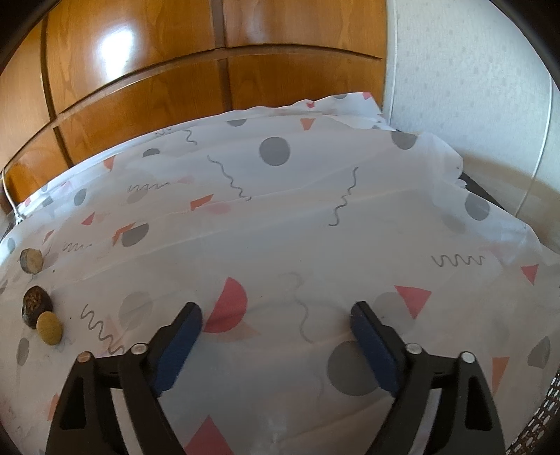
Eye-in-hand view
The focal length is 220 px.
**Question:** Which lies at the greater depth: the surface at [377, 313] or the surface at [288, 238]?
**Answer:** the surface at [288, 238]

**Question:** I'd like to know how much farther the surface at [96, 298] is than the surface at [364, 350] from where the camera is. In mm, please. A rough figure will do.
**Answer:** Looks like 35 millimetres.

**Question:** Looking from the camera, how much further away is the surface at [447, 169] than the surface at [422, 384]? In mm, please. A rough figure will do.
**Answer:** Depth difference is 115 millimetres.

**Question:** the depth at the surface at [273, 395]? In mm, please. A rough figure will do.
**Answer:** About 84 millimetres.

